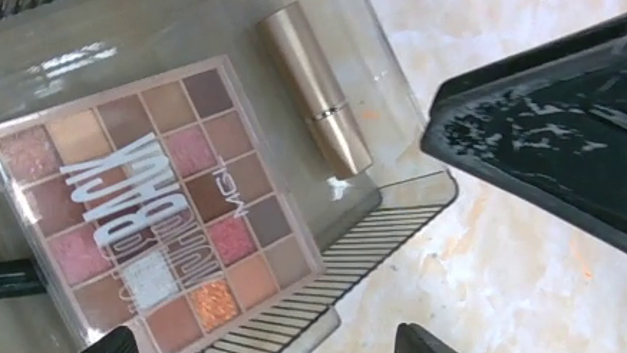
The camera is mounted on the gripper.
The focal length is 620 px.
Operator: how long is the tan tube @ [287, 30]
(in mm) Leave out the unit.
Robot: 78
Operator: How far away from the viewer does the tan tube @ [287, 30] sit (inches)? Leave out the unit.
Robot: 10.4
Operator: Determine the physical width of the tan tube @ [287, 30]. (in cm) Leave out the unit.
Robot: 2.0
